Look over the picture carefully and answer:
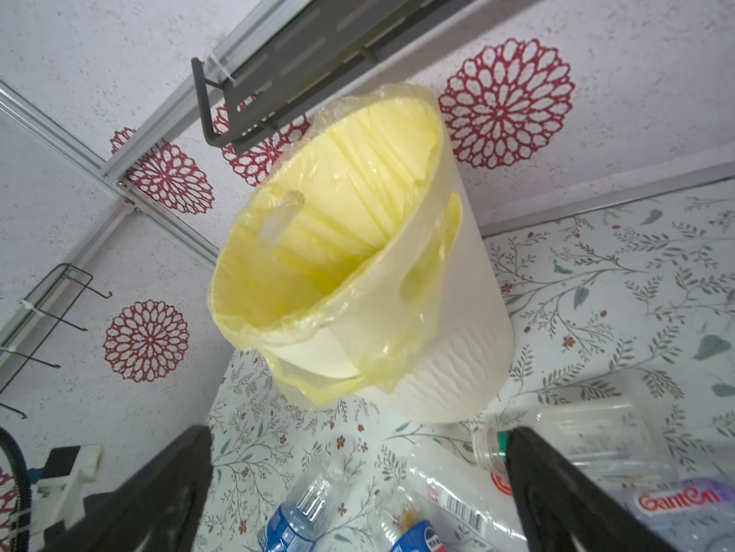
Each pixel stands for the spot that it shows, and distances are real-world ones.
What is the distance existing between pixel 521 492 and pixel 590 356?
347 millimetres

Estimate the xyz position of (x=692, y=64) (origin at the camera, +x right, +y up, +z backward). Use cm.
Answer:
(36.2, 22.1, -34.3)

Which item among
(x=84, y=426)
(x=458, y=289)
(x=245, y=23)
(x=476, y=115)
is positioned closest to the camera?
(x=458, y=289)

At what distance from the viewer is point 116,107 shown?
1.738 ft

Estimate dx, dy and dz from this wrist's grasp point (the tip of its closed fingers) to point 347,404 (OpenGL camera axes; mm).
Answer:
(-31, -148, -415)

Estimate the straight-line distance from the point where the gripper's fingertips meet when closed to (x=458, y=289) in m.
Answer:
0.18

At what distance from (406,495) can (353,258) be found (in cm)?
29.8

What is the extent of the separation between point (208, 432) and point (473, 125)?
0.48 m

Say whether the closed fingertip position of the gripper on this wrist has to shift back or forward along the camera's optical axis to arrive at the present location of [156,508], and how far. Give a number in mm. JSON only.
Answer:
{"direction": "back", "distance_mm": 25}

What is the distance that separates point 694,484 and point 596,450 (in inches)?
2.31

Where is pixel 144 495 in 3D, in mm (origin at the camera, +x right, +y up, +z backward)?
(-48, -44, -67)

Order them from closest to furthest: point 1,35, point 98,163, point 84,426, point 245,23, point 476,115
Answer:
point 245,23 → point 476,115 → point 1,35 → point 84,426 → point 98,163

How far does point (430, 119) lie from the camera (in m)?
0.25

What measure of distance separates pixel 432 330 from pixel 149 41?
545 millimetres

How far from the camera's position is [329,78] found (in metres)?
0.33

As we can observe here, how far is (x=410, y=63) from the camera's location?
1.297 feet

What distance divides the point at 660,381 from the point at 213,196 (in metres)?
0.77

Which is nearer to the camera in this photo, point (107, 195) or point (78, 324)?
point (78, 324)

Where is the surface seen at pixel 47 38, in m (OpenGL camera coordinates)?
(-0.492, 0.341, -0.455)

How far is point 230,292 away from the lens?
313mm

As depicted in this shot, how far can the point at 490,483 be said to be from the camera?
1.011 ft

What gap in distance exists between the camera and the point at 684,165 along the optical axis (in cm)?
41.9

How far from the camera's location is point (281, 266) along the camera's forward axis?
0.40 m

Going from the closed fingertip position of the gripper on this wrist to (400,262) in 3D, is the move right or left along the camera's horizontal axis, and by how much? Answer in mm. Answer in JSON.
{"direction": "right", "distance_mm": 24}

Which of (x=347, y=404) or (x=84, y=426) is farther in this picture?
(x=84, y=426)

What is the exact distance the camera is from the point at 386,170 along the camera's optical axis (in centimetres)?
38.6

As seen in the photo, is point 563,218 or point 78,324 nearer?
point 563,218
